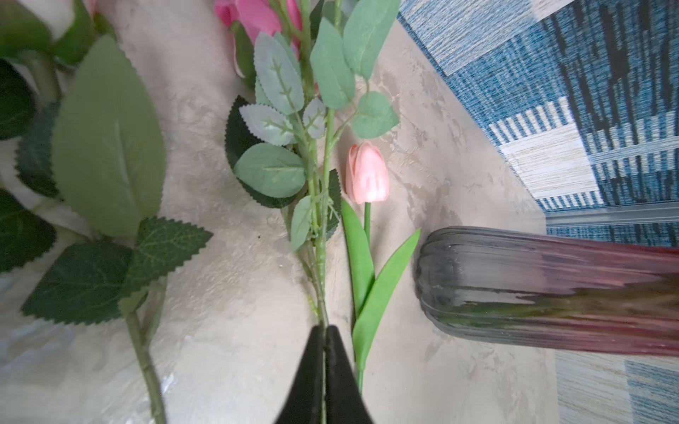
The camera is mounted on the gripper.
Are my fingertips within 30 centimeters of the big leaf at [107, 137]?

yes

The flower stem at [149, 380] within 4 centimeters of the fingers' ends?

no

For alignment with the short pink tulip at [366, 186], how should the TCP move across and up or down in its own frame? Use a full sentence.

Centering the claw on the short pink tulip at [366, 186] means moving it 2.8 centimeters to the right and 2.2 centimeters up.

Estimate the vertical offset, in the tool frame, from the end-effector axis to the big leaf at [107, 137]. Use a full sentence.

In gripper coordinates, the vertical correction needed to align with the big leaf at [107, 137] is 6.9 centimeters up.

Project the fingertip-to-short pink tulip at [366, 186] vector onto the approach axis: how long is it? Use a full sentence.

Depth-wise, along the approach, the short pink tulip at [366, 186] lies in front of the fingers by 9.9 centimeters.

